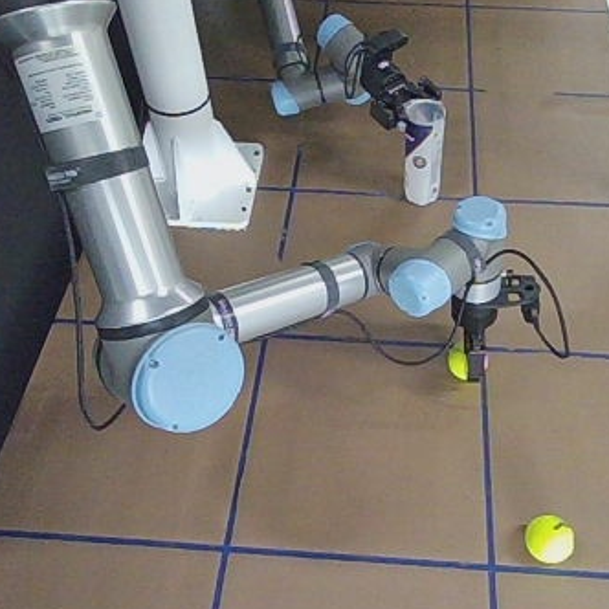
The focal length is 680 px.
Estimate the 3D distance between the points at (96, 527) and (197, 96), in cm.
78.3
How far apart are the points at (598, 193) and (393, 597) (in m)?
0.995
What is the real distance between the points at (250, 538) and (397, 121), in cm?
81.0
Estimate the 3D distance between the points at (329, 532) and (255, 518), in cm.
11.7
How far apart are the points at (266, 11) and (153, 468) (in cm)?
104.4
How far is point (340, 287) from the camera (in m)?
0.960
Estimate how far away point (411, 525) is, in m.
1.047
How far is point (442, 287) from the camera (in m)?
0.908
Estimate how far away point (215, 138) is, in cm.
136.0
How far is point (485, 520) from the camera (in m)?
1.052
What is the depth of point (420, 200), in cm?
143.9
